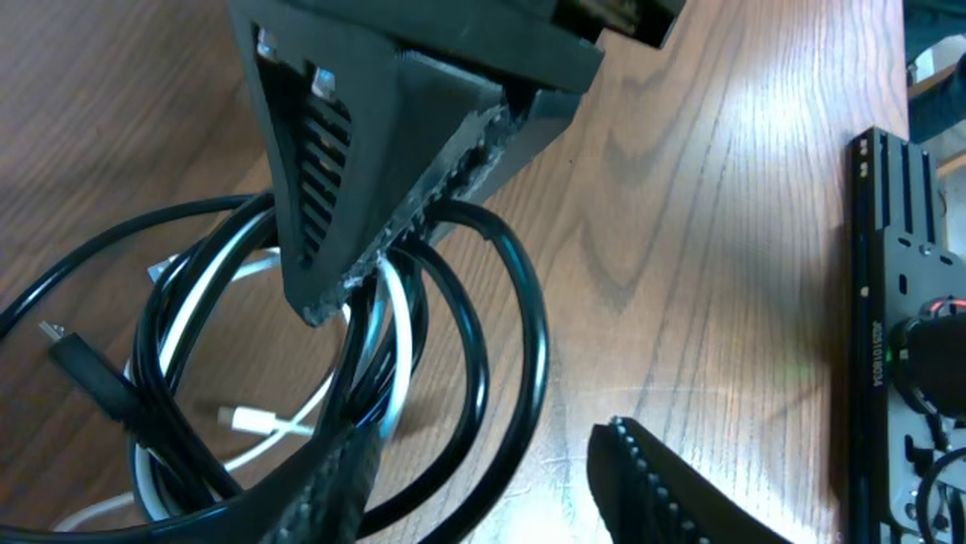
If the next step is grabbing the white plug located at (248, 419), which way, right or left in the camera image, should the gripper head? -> left
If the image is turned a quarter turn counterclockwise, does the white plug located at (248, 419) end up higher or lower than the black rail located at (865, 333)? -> lower
